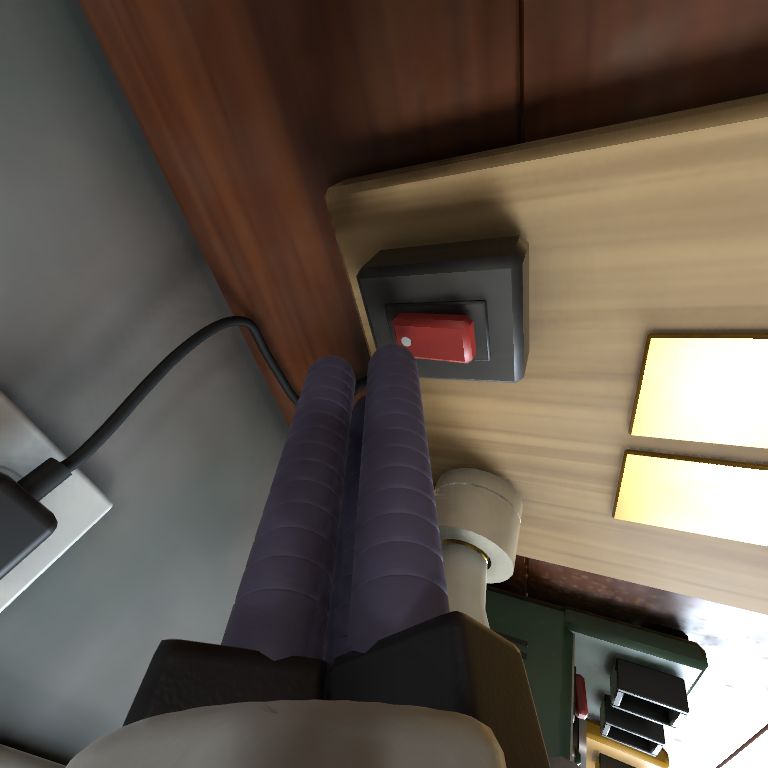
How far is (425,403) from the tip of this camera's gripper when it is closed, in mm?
69

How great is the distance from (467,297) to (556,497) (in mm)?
138

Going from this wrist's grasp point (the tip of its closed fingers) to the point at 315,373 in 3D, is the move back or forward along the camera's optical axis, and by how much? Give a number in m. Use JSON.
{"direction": "back", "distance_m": 0.020}

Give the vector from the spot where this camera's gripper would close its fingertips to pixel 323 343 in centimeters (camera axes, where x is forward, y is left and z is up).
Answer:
(9.5, 3.1, 2.2)

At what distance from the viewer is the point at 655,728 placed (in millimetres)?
304

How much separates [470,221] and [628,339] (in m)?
0.07

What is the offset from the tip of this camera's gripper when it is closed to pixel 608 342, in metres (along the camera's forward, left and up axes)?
(0.005, -0.092, 0.013)

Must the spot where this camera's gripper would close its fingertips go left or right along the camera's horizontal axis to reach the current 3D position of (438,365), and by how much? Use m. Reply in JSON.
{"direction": "right", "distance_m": 0.028}

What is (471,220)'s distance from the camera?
0.14 meters

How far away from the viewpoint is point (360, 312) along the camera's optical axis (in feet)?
0.60

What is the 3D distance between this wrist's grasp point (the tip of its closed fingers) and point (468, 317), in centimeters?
4.2

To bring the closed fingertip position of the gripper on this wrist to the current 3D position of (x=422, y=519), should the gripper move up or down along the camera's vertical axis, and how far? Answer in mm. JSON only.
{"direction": "down", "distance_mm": 28}

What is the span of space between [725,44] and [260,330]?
0.24 metres

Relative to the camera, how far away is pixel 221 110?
17.1cm

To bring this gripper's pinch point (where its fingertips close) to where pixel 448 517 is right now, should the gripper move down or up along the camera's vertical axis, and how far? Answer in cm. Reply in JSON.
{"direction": "down", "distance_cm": 7.2}

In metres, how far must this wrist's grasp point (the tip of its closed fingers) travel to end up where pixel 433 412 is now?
0.07

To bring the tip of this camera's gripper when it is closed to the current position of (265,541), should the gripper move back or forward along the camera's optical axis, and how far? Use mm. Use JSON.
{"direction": "back", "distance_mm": 69}

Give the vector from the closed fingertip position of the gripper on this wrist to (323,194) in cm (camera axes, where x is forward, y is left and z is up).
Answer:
(3.6, 2.2, 8.5)

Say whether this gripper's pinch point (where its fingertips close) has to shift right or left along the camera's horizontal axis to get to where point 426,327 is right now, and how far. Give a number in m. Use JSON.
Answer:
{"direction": "right", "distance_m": 0.021}

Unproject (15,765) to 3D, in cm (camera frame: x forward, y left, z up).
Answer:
(15.8, 15.3, -15.9)
